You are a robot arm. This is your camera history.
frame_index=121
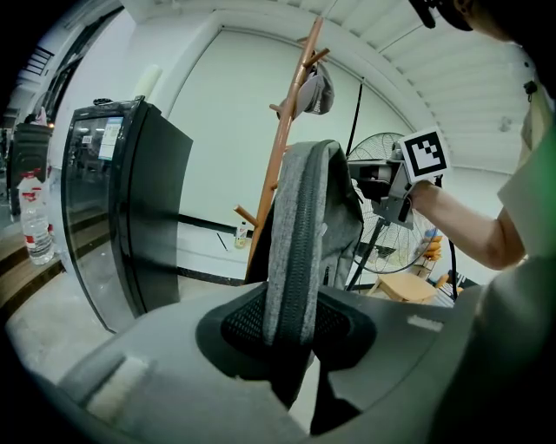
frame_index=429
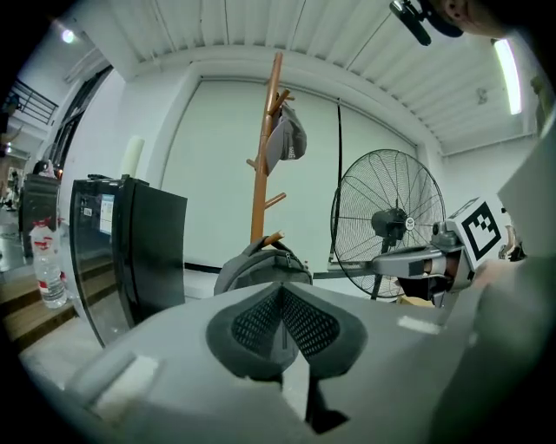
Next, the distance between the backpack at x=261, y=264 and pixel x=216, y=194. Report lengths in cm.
~97.7 centimetres.

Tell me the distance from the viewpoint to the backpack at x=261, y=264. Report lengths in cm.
~29.6 centimetres.

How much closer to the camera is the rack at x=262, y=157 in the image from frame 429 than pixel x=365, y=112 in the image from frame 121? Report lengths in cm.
75.0 centimetres.

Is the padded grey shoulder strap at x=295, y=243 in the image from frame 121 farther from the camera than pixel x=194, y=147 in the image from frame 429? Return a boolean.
False

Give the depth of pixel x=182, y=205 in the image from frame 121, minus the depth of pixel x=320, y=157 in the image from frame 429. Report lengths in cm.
-19.6 centimetres.

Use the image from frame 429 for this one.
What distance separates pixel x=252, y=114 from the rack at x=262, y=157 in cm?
~119.2 centimetres.

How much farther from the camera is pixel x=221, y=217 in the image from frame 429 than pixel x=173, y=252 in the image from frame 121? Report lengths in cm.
49.7 centimetres.

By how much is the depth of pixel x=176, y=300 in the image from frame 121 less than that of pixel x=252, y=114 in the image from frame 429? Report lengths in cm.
44.8 centimetres.

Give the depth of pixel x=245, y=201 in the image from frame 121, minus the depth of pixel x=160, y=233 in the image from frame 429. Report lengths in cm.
69.7 centimetres.

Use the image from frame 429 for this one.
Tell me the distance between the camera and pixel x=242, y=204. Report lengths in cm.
~109.8 centimetres.

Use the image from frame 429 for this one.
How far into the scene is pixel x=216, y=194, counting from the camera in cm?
~106.6 centimetres.

